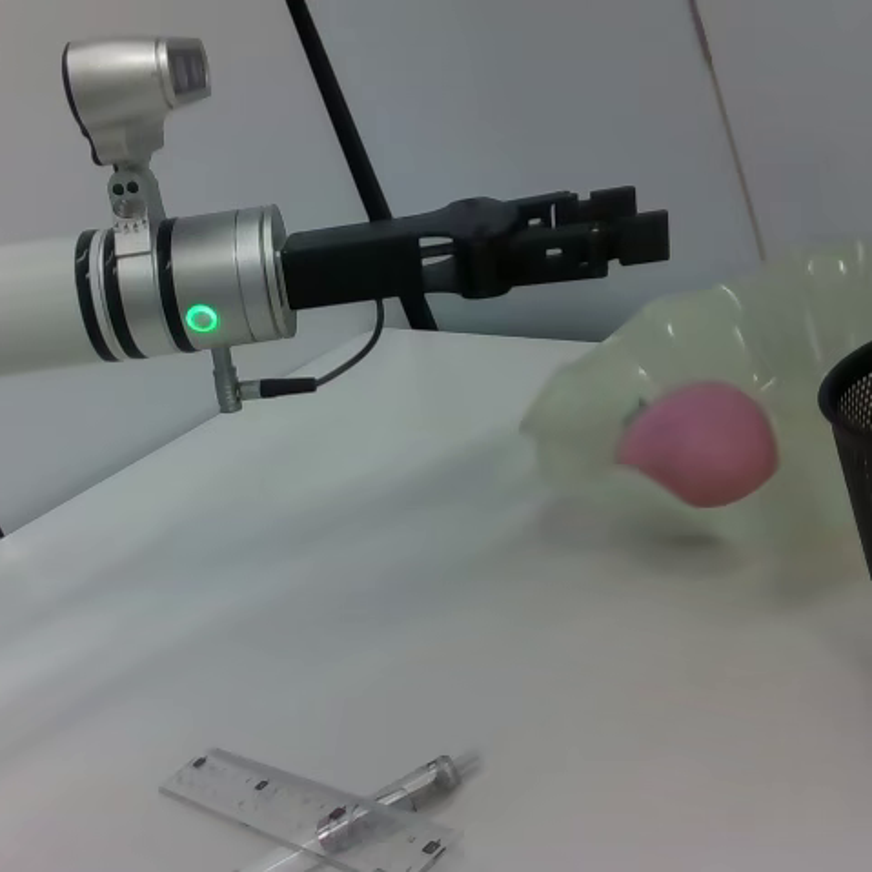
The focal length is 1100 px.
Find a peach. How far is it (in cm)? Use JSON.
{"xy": [694, 441], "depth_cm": 44.4}
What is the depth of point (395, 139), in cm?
87.3
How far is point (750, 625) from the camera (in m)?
0.406
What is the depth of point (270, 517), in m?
0.679
